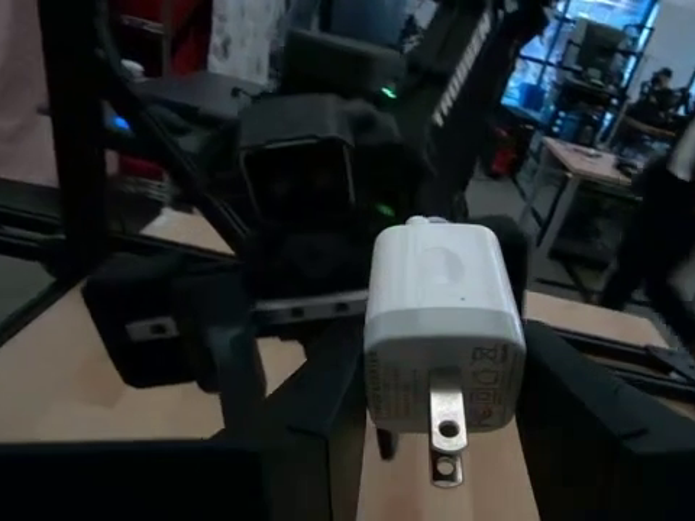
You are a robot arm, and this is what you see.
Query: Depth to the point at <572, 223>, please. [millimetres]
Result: About 2869 mm
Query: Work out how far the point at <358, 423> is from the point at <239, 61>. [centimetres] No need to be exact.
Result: About 239 cm
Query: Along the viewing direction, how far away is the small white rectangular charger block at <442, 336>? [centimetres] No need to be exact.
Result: About 8 cm
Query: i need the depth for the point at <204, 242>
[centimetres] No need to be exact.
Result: About 62 cm
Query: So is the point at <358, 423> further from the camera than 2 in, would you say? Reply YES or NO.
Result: YES
